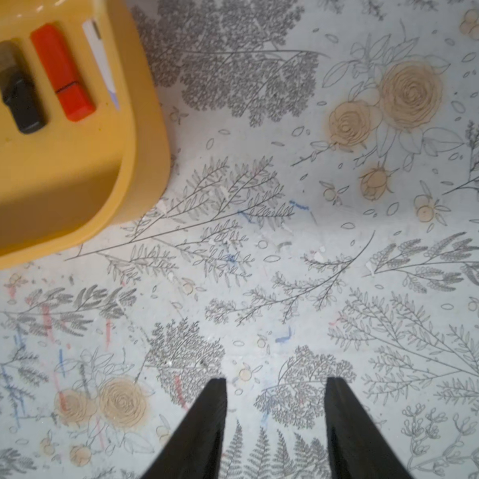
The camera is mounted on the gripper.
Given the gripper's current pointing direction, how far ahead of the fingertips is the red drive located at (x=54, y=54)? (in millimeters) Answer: Looks like 141 mm.
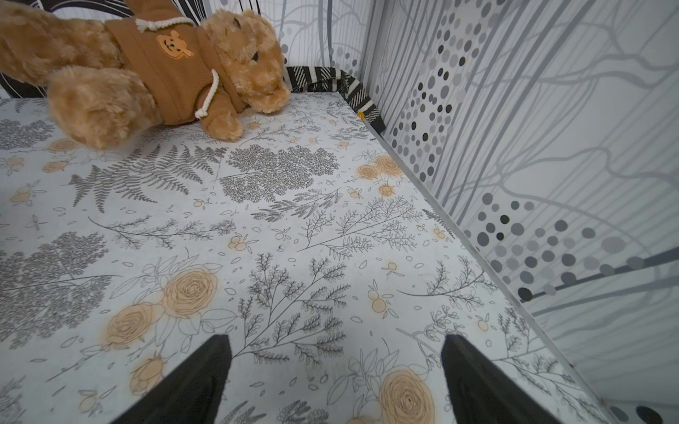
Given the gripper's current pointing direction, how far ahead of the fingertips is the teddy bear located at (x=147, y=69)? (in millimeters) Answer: Looks like 248 mm.
